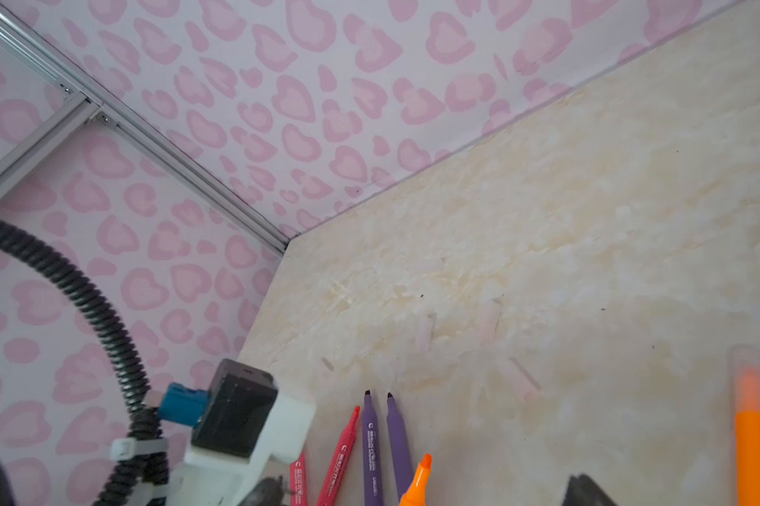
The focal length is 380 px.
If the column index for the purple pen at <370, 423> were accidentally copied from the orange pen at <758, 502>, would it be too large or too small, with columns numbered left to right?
Too large

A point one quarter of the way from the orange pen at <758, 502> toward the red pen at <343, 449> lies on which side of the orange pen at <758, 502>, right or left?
Left

